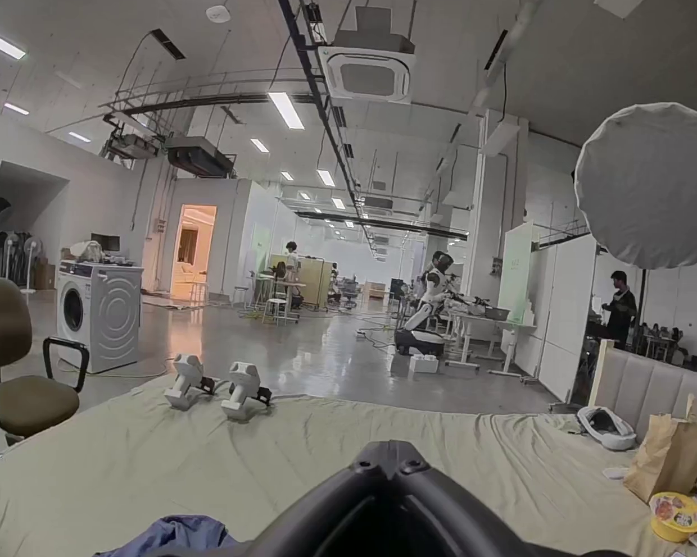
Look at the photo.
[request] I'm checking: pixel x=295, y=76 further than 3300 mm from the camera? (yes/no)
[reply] yes
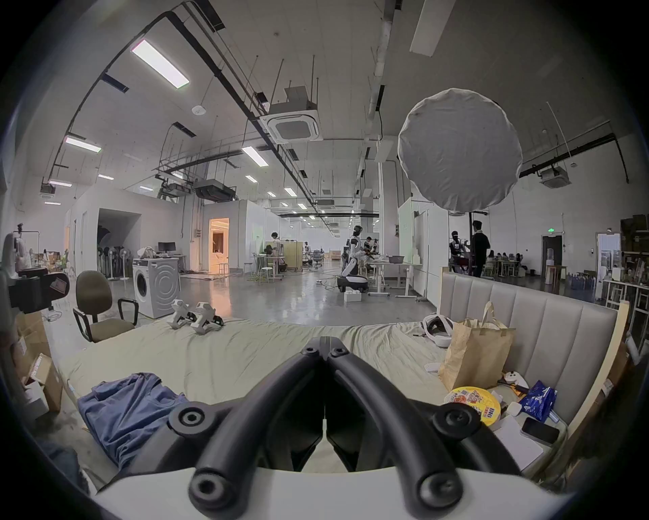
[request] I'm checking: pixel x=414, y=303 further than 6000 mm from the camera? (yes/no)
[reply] no
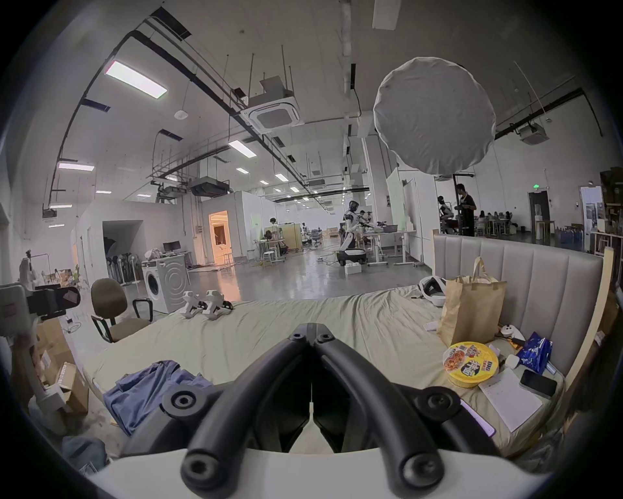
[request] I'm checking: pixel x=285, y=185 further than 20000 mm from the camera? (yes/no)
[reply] no
